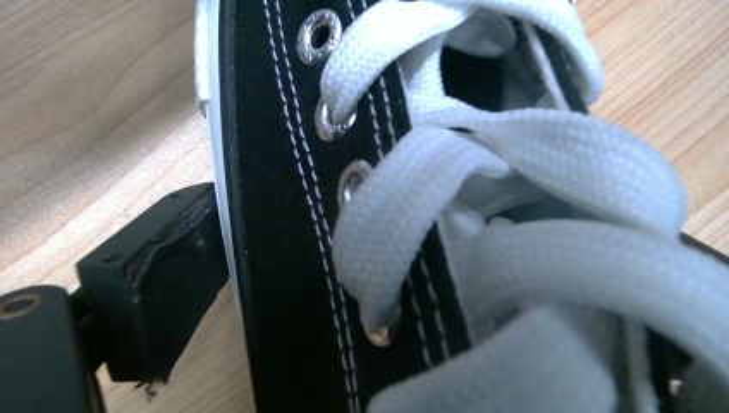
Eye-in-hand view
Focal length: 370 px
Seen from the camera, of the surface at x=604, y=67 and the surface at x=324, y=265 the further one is the surface at x=604, y=67.
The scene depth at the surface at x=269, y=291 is 7 cm.
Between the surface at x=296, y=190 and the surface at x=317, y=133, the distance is 1 cm.
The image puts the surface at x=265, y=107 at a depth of 7 cm.
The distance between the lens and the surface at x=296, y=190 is 7 cm.
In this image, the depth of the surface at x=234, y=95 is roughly 8 cm.
